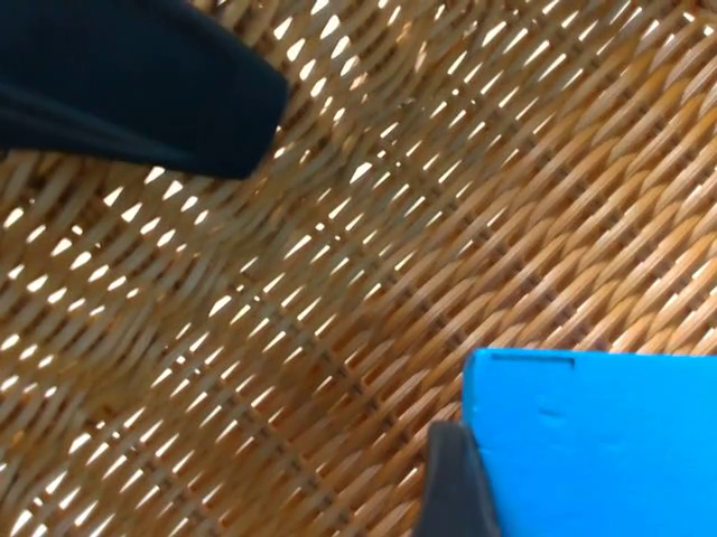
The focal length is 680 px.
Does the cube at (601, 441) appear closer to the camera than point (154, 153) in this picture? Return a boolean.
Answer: true
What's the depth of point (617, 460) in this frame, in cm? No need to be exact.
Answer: 11 centimetres
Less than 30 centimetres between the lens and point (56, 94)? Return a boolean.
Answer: true
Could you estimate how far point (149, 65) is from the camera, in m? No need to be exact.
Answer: 0.12 metres
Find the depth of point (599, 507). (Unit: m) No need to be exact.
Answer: 0.10 metres
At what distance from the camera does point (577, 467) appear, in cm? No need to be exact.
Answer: 11 centimetres
